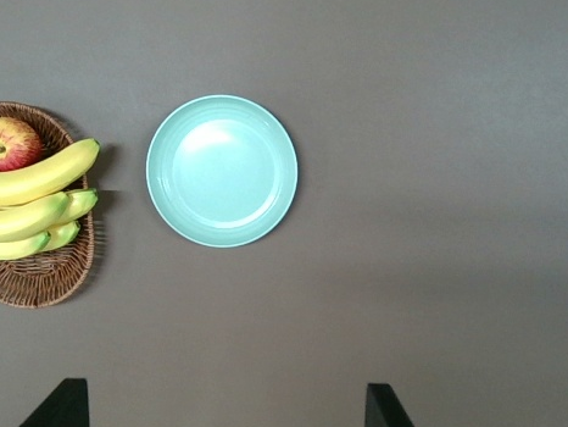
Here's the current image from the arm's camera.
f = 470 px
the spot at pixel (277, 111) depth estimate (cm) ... 62.9
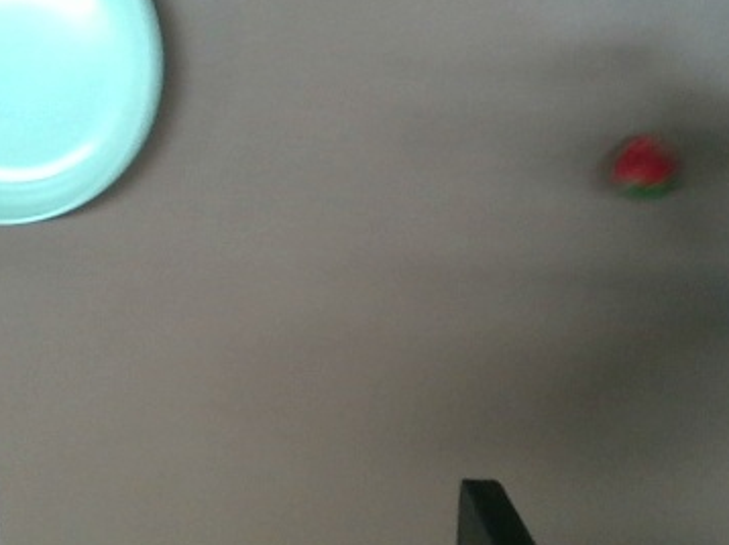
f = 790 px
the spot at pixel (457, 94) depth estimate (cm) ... 47.0
